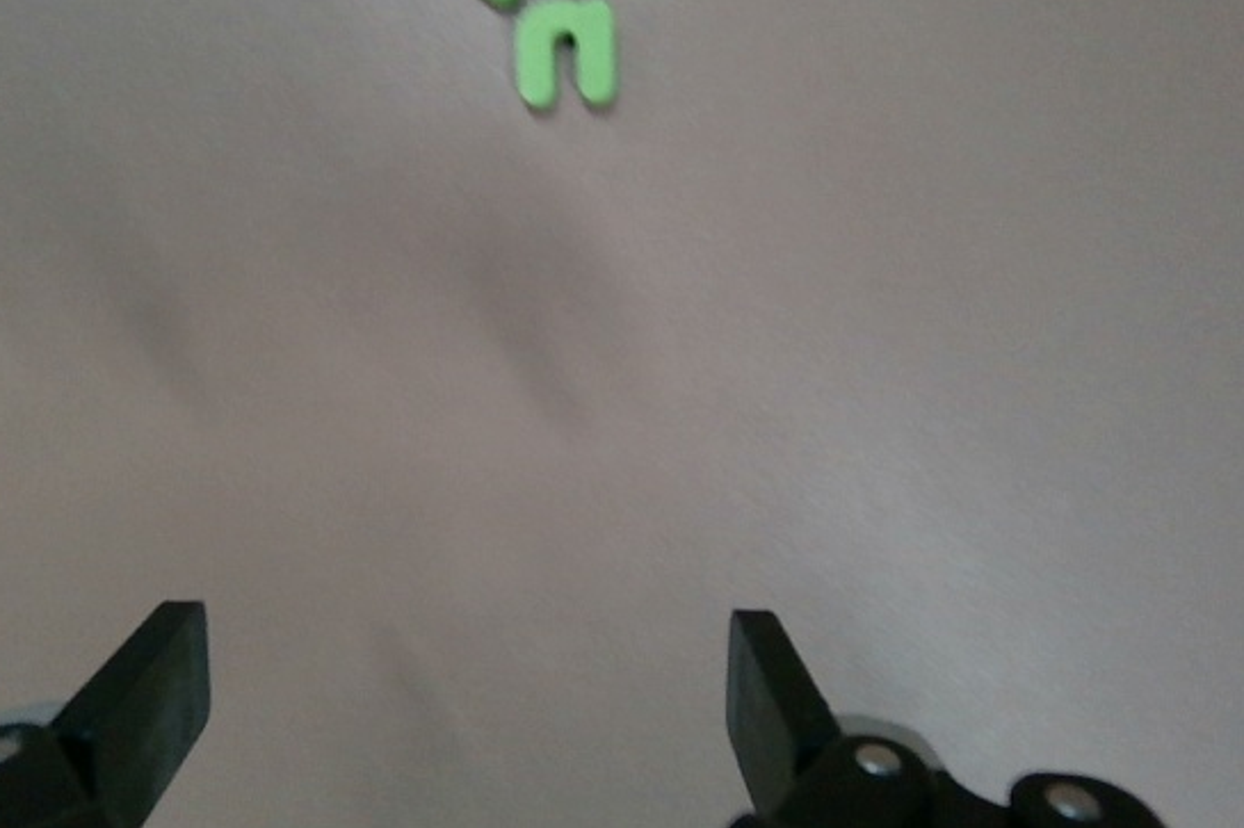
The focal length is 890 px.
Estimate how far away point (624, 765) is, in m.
0.239
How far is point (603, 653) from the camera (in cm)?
23.6
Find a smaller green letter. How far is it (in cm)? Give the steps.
Pixel: (580, 23)
Edge pixels: (518, 57), (616, 52)
Apparent size = sqrt((616 - 518)^2 + (57 - 52)^2) = 98 px
Real size: about 2.4 cm
Distance = focal length * real size / apparent size = 890 * 2.4 / 98 = 21.8 cm
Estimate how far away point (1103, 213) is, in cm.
21.8
